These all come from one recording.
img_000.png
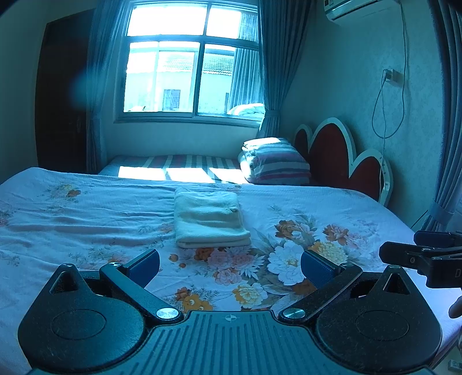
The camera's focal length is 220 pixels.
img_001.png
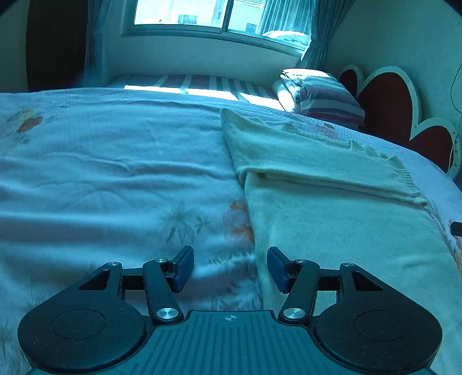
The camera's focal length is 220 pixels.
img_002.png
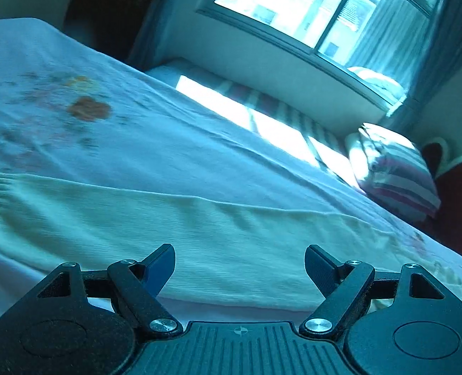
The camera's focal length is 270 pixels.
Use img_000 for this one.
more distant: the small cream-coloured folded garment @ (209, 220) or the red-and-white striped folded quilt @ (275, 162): The red-and-white striped folded quilt
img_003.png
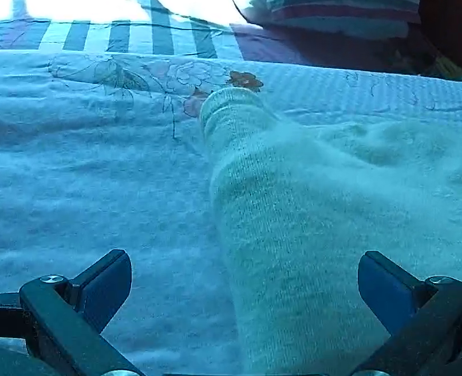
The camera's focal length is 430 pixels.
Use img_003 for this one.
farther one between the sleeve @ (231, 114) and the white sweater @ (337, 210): The sleeve
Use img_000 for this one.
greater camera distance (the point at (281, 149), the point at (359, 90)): The point at (281, 149)
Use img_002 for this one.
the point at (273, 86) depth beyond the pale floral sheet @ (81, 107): 148 cm
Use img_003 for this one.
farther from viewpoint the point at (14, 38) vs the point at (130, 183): The point at (14, 38)
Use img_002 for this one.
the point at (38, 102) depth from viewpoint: 25 cm
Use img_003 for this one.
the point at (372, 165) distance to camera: 25 cm
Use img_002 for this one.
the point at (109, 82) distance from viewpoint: 35 cm
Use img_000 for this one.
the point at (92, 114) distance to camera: 174 cm
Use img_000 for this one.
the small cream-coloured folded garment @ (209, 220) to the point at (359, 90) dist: 155 cm
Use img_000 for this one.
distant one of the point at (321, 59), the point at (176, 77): The point at (176, 77)
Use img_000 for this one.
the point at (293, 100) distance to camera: 210 cm
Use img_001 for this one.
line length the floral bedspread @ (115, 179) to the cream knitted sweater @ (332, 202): 24 cm
